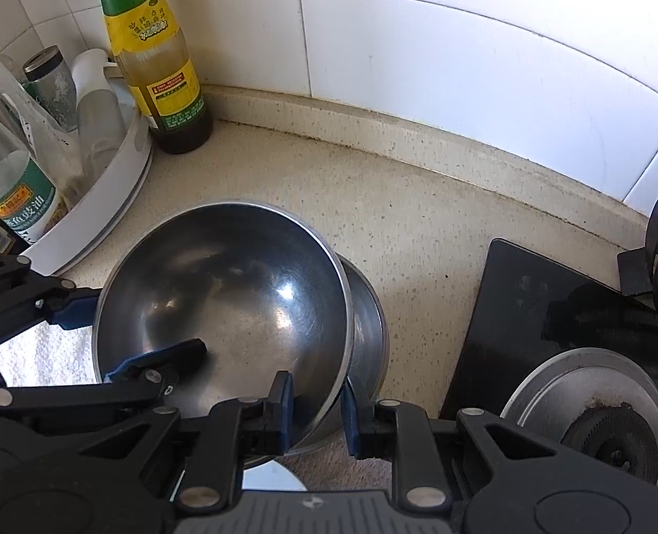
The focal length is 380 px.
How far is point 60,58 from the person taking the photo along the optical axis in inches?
13.55

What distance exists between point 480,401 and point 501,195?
0.646 ft

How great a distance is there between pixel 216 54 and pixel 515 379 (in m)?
0.403

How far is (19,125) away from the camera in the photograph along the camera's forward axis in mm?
245

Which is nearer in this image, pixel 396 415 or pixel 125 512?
pixel 125 512

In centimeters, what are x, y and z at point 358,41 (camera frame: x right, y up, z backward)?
(2.7, 18.8, -28.2)

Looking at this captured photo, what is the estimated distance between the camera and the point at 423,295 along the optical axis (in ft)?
0.958

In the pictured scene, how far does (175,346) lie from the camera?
146 millimetres

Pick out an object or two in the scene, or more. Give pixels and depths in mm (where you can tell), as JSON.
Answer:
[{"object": "steel bowl", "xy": [227, 286], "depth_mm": 172}, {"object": "white cloth", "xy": [41, 354], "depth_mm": 272}, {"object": "black glass hob", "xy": [505, 328]}, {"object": "white caddy", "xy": [123, 178], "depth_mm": 327}]

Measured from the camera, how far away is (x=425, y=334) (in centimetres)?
27.6

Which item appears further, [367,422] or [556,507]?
[367,422]

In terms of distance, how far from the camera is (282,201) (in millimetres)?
344

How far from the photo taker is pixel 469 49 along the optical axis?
0.248m

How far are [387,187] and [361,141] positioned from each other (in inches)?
2.23

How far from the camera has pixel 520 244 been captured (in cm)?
31.2

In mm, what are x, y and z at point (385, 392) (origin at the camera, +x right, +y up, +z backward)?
(40, -86, -256)

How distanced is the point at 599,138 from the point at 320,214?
255mm

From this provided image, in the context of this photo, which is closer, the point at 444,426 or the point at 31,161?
the point at 444,426
